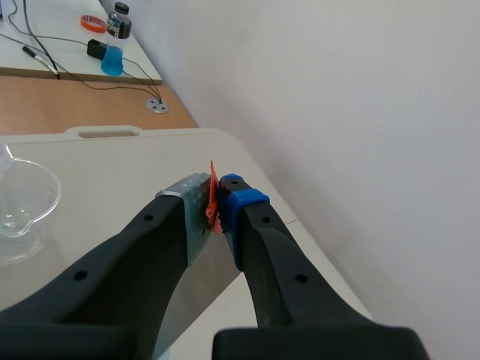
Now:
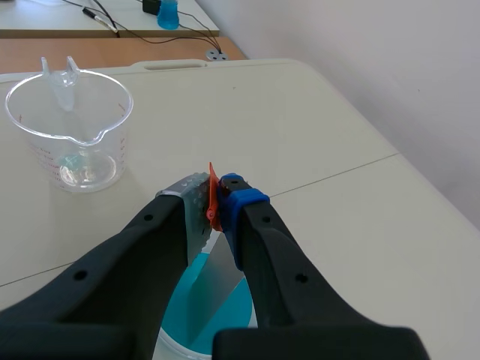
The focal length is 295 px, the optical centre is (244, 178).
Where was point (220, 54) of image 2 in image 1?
[160, 104]
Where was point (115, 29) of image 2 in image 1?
[56, 71]
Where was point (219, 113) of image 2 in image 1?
[144, 182]
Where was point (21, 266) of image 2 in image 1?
out of view
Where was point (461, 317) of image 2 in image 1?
out of view
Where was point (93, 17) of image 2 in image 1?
[33, 56]
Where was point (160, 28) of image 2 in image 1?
[103, 73]
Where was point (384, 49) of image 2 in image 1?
[296, 126]
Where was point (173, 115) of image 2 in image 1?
[101, 185]
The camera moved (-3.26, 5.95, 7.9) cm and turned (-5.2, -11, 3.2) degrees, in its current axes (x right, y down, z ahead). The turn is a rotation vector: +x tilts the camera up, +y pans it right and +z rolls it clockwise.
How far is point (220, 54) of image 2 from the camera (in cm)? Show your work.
Same point in image 1: (160, 104)
Lens distortion: small
Without the rotation = (160, 104) rotated by (5.2, 11, -3.2) degrees = (213, 81)
Shift in y = 81 - 54 = 27 px
Pixels from centre = 81 - 178 = -97 px
Depth = (focal length × move down - pixels from centre × move ahead) / shift = (295 × 5.95 - (-97) × 7.9) / 27 = (1755.25 - (-766.3)) / 27 = 2521.55 / 27 = 93.4 cm
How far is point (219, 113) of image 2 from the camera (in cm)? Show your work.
Same point in image 1: (144, 182)
Lens distortion: small
Without the rotation = (144, 182) rotated by (5.2, 11, -3.2) degrees = (203, 159)
Shift in y = 159 - 113 = 46 px
Pixels from centre = 159 - 178 = -19 px
Depth = (focal length × move down - pixels from centre × move ahead) / shift = (295 × 5.95 - (-19) × 7.9) / 46 = (1755.25 - (-150.1)) / 46 = 1905.35 / 46 = 41.4 cm
